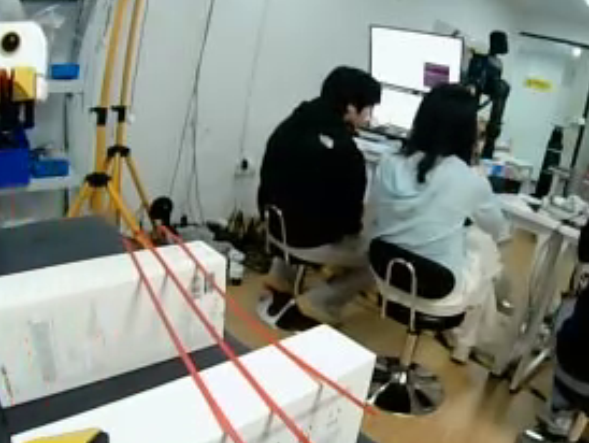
farthest of the blocks seen at (194,439) and the point at (407,319)	point at (407,319)
the point at (168,138) camera distance (meters)	2.66
the point at (181,396) camera depth (meters)	0.28
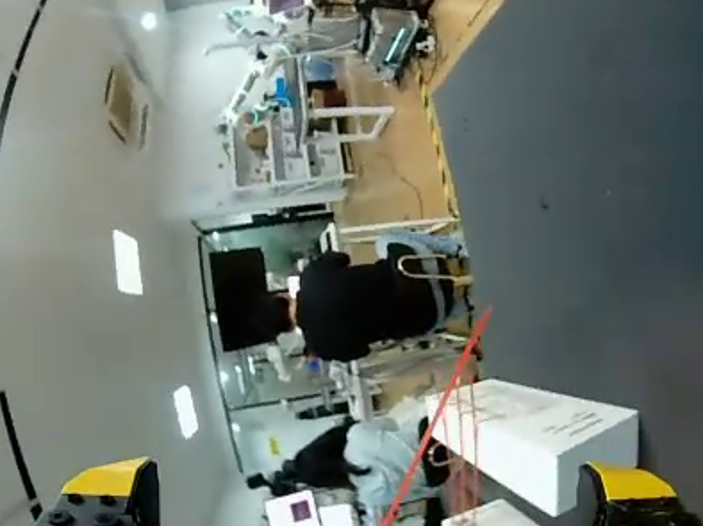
farthest of the point at (372,50) and the point at (539,380)	point at (372,50)
the point at (625,336) camera distance (meters)	0.27
the point at (559,323) camera depth (meters)	0.36
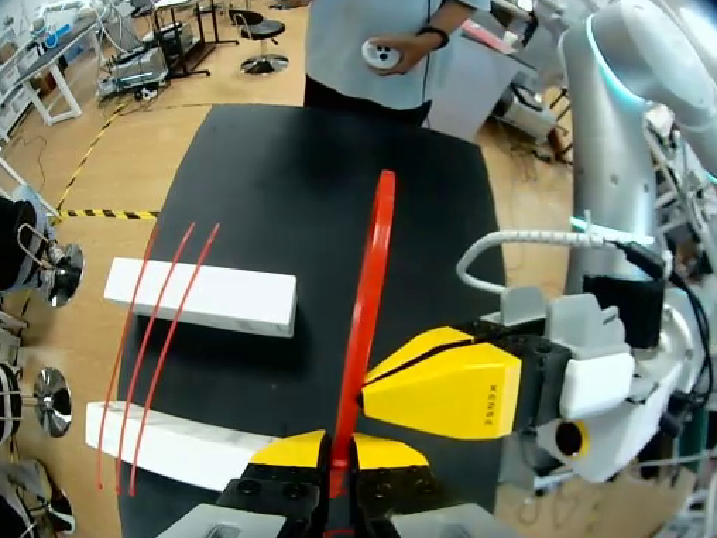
farthest of the point at (93,204) and the white block seen at (202,297)	point at (93,204)
the point at (325,158) camera distance (meters)	0.59
the point at (452,483) camera depth (meters)	0.39
